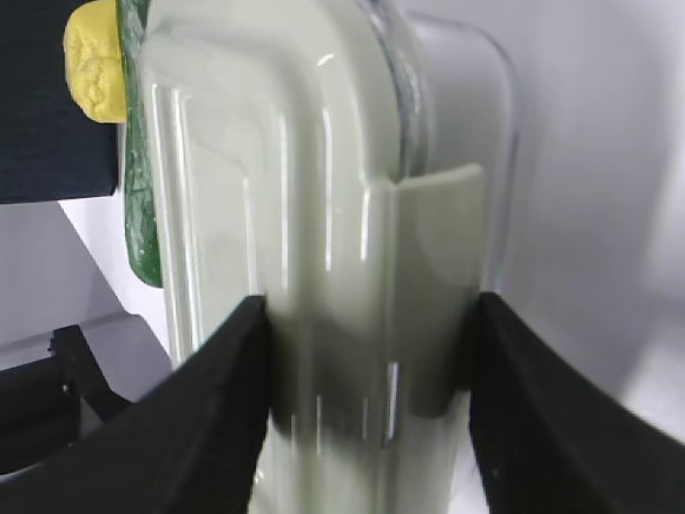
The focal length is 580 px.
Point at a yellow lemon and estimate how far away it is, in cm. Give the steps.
Pixel: (94, 77)
Opposite edges: (86, 4), (100, 122)
Size in the image = √((100 − 86)² + (122 − 4)²) = 119 px
True size ≈ 5.8 cm
Distance = focal length × true size / size in the image = 580 × 5.8 / 119 = 28.3 cm
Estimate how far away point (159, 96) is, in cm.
13.7
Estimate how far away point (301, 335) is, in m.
0.102
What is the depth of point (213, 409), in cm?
7.7
